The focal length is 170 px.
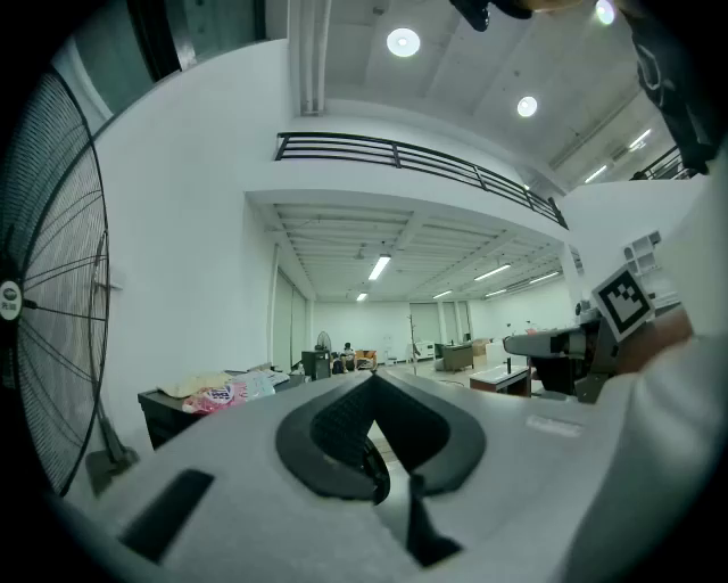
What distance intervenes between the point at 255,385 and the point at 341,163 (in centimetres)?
202.3

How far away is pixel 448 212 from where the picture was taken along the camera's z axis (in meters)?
1.85

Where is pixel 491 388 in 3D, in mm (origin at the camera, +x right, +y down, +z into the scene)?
(1219, 977, 1325)

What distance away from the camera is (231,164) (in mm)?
1025

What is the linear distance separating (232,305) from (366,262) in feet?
9.49

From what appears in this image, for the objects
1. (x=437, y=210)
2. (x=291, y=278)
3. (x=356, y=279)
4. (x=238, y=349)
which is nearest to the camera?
(x=238, y=349)

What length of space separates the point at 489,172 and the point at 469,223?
1244mm

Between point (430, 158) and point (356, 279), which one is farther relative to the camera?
point (356, 279)

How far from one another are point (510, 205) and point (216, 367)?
3941 mm

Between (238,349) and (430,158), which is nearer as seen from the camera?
(238,349)

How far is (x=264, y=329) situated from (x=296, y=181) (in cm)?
180.8

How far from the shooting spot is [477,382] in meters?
1.56

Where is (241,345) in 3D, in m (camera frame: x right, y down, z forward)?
(-1.218, 0.545, 1.402)

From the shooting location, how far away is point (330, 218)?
229.3 cm

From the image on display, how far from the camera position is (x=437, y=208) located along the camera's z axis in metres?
1.80

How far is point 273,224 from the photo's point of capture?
2064 mm

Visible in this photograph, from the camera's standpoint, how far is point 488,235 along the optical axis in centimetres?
275.6

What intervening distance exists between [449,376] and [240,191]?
548.6cm

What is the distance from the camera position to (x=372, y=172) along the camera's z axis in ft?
5.34

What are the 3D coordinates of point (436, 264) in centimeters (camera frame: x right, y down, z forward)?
(172.2, -61.9, 410.7)

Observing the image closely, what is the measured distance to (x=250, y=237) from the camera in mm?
1607

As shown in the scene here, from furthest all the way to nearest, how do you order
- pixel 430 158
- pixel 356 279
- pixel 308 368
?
pixel 356 279, pixel 308 368, pixel 430 158

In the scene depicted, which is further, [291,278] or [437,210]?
[291,278]
